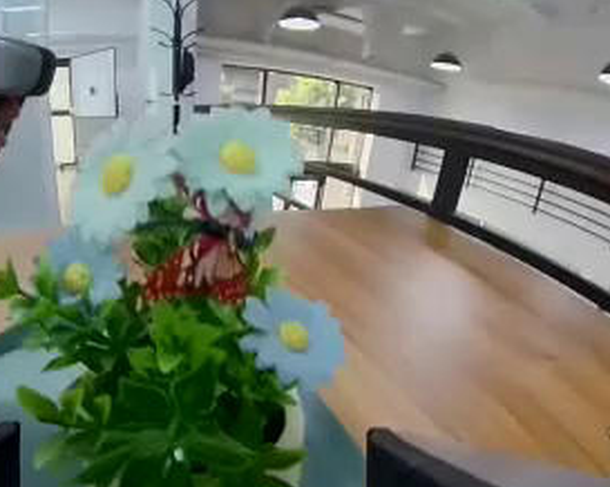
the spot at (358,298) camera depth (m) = 0.4
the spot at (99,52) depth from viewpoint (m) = 3.7
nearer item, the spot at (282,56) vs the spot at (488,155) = spot at (488,155)
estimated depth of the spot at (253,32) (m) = 5.1
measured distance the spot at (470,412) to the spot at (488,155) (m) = 0.7
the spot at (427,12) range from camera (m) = 5.0
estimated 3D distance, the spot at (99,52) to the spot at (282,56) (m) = 3.0
